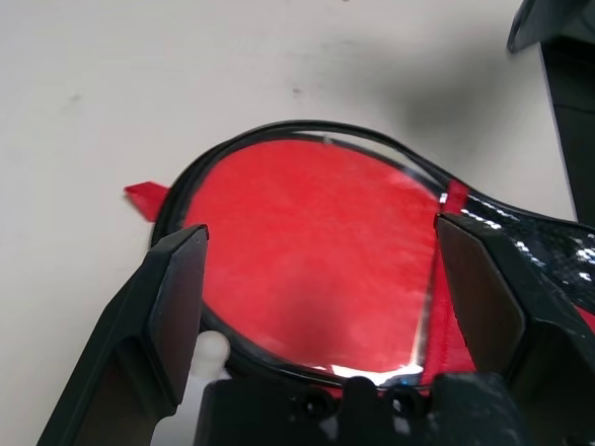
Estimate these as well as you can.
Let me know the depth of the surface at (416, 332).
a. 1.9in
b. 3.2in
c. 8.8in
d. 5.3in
c.
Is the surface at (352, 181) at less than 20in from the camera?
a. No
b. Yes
b.
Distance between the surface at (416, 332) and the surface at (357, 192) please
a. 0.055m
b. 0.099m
b.
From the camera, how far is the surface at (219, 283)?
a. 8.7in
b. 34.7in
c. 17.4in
a.
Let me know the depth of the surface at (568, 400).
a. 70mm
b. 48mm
a.
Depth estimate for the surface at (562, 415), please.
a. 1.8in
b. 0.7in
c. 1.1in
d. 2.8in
d.
